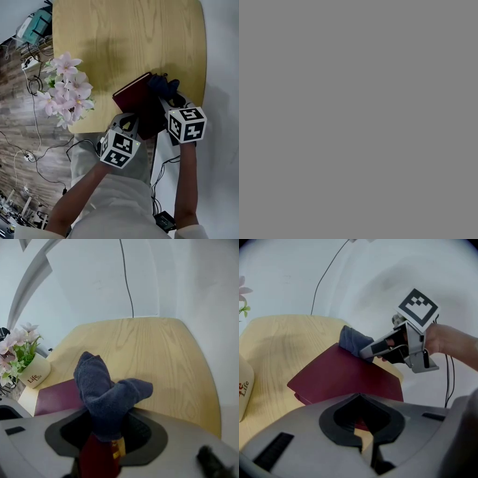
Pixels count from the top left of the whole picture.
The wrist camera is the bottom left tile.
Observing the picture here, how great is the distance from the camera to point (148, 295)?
0.431 m

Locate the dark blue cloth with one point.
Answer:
(108, 389)

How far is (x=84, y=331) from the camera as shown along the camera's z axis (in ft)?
1.315

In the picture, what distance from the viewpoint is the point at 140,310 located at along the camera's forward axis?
1.660 ft

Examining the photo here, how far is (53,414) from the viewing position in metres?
0.049

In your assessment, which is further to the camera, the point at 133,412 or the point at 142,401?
the point at 142,401

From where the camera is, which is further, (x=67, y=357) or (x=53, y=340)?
(x=53, y=340)

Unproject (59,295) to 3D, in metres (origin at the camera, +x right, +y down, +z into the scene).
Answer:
(-0.485, -0.564, 0.507)

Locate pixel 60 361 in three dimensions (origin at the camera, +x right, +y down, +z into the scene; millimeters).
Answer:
(-222, 10, 263)

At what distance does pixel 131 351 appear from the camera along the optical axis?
0.794 ft

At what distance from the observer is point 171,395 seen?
0.144m

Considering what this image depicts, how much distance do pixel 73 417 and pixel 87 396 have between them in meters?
0.025

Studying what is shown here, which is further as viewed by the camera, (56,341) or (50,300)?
(56,341)

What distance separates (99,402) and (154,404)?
0.388 feet

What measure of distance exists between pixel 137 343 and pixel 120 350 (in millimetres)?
58

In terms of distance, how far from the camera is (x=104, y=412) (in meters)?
0.067

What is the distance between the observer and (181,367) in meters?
0.182

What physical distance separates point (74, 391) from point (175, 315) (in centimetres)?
59.8
